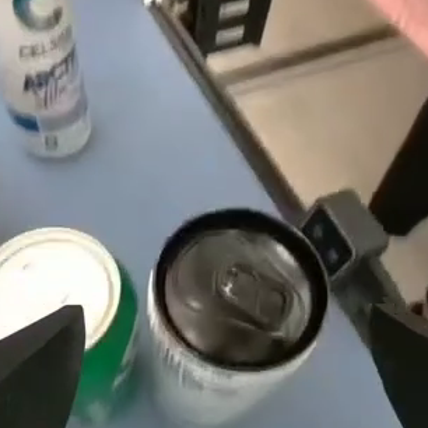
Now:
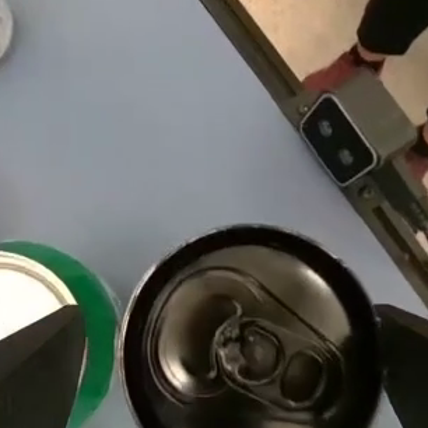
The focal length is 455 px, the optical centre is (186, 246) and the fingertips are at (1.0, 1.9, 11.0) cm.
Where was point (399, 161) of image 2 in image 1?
[374, 261]
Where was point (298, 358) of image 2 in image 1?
[272, 293]
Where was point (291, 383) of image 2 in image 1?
[266, 306]
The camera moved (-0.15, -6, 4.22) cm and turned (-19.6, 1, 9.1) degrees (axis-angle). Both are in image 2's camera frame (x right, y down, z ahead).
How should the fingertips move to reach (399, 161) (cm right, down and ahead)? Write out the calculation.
In image 1: (374, 261)
Lens distortion: small
Without the rotation = (374, 261) rotated by (19.6, -1, -9.1) degrees = (363, 70)
Parallax in y = 70 − 161 = -91 px
Pixels from centre = 70 − 246 = -176 px
Depth = (focal length × move down − pixels from centre × move ahead) / parallax = (455 × (-6) − (-176) × 4.22) / (-91) = (-2730 − (-742.72)) / (-91) = -1987.28 / (-91) = 21.8 cm
Right of the camera = (x − centre x) × depth / focal length = (399 − 186) × 21.8 / 455 = 10.2 cm
Down from the camera = (y − centre y) × depth / focal length = (161 − 246) × 21.8 / 455 = -4.1 cm
From the fingertips = (right, down, depth) − fingertips = (10.2, -4.1, 21.8) − (1.0, 1.9, 11.0) = (9.2, -6.0, 10.8) cm
Would closing now pinch that exact spot? no
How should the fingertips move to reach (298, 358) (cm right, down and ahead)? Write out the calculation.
In image 1: (272, 293)
Lens distortion: small
Without the rotation = (272, 293) rotated by (19.6, -1, -9.1) degrees = (260, 122)
Parallax in y = 122 − 358 = -236 px
Pixels from centre = 122 − 246 = -124 px
Depth = (focal length × move down − pixels from centre × move ahead) / parallax = (455 × (-6) − (-124) × 4.22) / (-236) = (-2730 − (-523.28)) / (-236) = -2206.72 / (-236) = 9.4 cm
Right of the camera = (x − centre x) × depth / focal length = (298 − 186) × 9.4 / 455 = 2.3 cm
Down from the camera = (y − centre y) × depth / focal length = (358 − 246) × 9.4 / 455 = 2.3 cm
From the fingertips = (right, down, depth) − fingertips = (2.3, 2.3, 9.4) − (1.0, 1.9, 11.0) = (1.3, 0.4, -1.6) cm
Would closing now pinch that exact spot? yes
